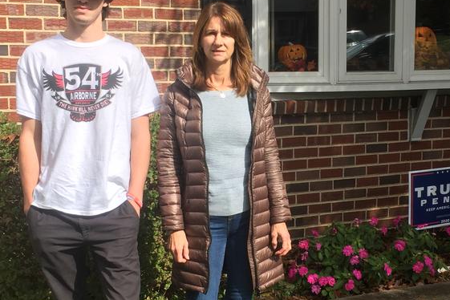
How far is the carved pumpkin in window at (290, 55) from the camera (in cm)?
572.3
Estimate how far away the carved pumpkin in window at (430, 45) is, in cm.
620.7
